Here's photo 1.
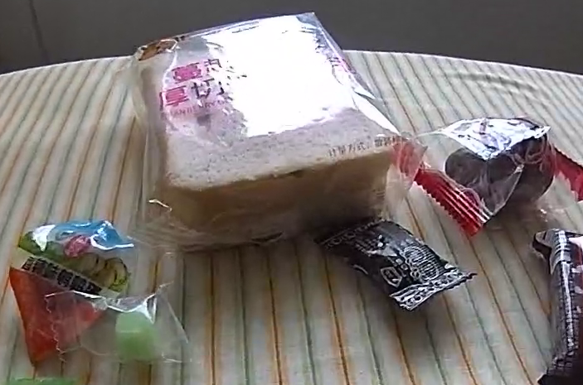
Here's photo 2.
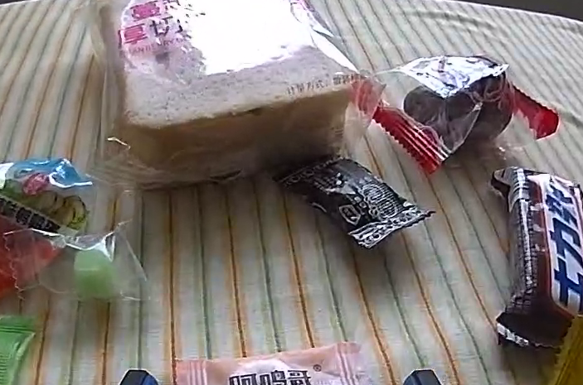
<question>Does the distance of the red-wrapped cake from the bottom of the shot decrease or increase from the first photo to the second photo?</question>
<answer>Increase</answer>
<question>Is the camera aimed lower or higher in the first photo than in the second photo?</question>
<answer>Higher</answer>
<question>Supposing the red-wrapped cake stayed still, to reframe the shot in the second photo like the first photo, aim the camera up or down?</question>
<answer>Up</answer>
